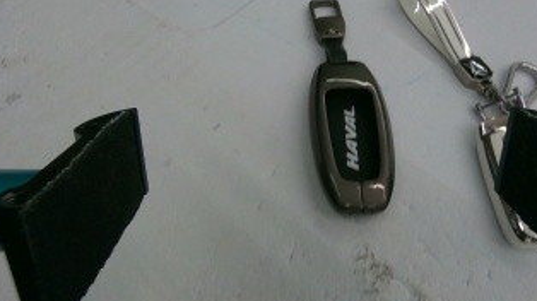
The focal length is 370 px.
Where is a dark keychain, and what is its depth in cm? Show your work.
Location: (349, 117)
Endpoints: (311, 110), (382, 100)
Size in the image = sqrt((382 - 311)^2 + (110 - 100)^2) = 72 px
Actual size ≈ 3.7 cm
Distance = focal length * actual size / size in the image = 370 * 3.7 / 72 = 19.0 cm
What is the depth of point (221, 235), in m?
0.173
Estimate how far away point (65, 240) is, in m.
0.063
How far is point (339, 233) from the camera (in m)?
0.172
